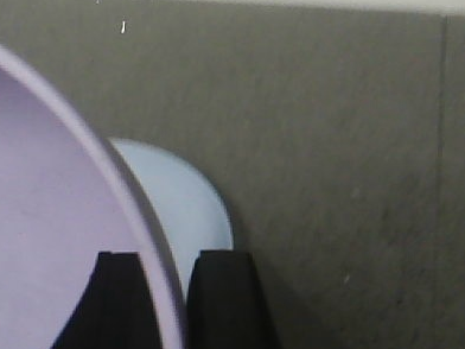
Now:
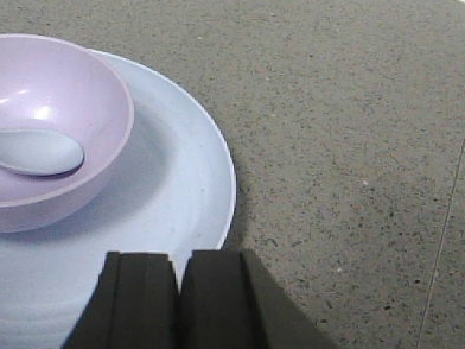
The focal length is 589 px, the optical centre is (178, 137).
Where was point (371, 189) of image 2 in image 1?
[362, 198]
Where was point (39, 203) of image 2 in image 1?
hidden
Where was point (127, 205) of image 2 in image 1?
hidden
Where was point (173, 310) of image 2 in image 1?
on the gripper
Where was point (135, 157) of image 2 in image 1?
hidden
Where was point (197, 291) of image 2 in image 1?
on the gripper
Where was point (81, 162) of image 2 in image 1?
hidden
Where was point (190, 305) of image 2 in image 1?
on the gripper
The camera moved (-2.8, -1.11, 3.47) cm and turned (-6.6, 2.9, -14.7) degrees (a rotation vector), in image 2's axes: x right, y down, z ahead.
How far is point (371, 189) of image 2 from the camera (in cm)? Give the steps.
Match in image 1: (362, 198)
Lens distortion: small
With the camera's turn undone = (362, 198) rotated by (6.6, -2.9, 14.7) degrees = (316, 170)
Parallax in x = 316 - 371 = -55 px
Pixels from centre = 316 - 178 = 138 px
Depth = (focal length × move right - pixels from centre × move ahead) / parallax = (589 × (-2.8) - 138 × 3.47) / (-55) = (-1649.2 - 478.86) / (-55) = -2128.06 / (-55) = 38.7 cm
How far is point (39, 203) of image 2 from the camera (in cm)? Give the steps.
Match in image 1: hidden, so can't triangulate
Estimated depth ≈ 27.6 cm
